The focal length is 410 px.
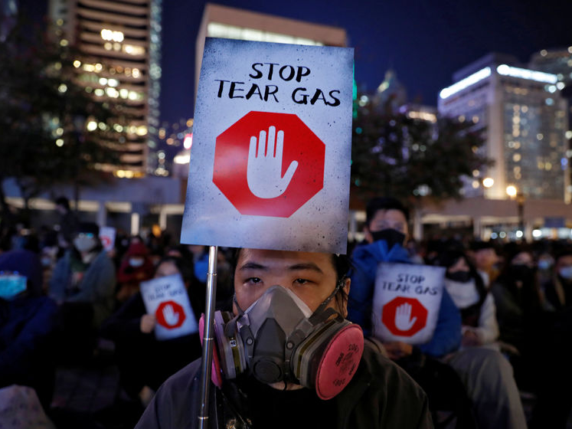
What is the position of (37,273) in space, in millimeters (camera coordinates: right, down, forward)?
(-2268, 541, 3761)

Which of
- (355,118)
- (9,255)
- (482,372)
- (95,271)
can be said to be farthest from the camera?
(355,118)

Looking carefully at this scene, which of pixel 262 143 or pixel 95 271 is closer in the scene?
pixel 262 143

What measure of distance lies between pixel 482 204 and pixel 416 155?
15864 mm

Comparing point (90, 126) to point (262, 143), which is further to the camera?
point (90, 126)

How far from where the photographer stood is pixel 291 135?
139 cm

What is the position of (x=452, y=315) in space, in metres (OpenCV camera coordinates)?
(1.21, 0.73, 3.01)

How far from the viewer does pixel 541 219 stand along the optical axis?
119 feet

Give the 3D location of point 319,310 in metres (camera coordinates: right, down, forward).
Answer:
(0.13, 0.37, 1.58)

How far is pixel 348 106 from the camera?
1.42m

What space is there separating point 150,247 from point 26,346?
6838mm

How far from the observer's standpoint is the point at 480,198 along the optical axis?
3223 cm

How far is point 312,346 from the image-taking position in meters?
1.42

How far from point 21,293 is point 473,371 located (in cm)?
366

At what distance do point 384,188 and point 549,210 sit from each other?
25.1 metres

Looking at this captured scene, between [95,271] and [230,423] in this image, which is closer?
[230,423]

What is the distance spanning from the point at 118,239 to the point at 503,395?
10.9 metres

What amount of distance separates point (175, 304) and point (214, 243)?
9.48 ft

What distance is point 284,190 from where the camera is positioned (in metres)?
1.37

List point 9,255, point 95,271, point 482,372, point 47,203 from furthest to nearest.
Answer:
point 47,203, point 95,271, point 9,255, point 482,372

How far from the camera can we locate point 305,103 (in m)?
1.42

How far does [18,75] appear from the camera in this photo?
14840 mm

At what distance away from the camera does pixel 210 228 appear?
4.38ft
